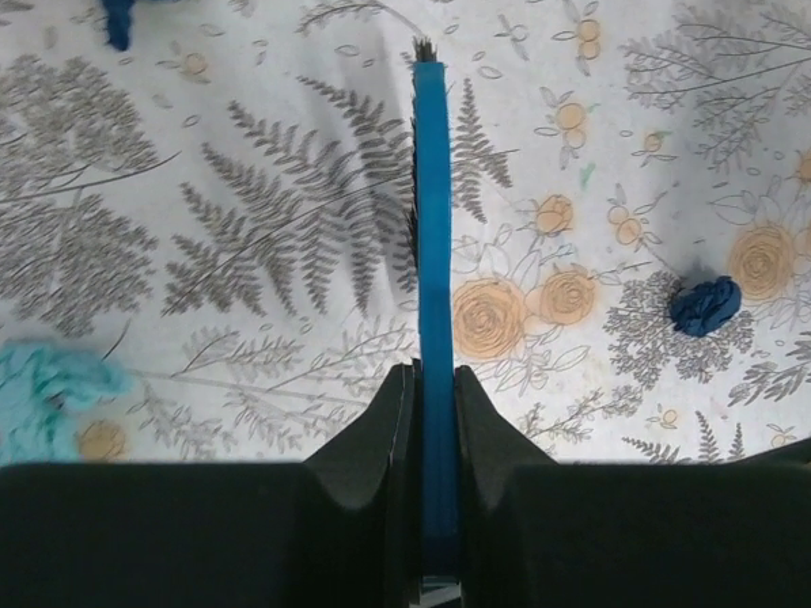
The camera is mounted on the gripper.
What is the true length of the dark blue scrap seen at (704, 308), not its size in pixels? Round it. 0.03 m
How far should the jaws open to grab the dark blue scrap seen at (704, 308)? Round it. 0.02 m
